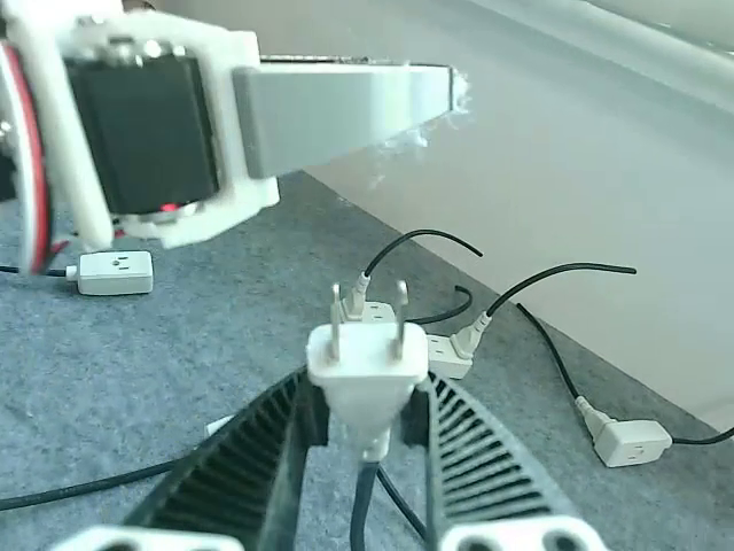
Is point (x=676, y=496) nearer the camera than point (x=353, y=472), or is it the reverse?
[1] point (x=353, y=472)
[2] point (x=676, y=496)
[1] point (x=353, y=472)
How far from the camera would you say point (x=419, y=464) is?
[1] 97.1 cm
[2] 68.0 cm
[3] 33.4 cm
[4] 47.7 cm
[3] 33.4 cm
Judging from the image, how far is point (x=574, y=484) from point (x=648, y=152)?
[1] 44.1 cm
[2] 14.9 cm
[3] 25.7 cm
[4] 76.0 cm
[3] 25.7 cm
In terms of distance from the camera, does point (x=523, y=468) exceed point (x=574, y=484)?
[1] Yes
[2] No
[2] No
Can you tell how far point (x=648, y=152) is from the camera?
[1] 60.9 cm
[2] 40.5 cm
[2] 40.5 cm
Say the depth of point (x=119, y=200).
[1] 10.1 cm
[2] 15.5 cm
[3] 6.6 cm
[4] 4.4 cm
[1] 10.1 cm
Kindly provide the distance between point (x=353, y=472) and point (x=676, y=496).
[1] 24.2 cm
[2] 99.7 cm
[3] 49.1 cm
[1] 24.2 cm
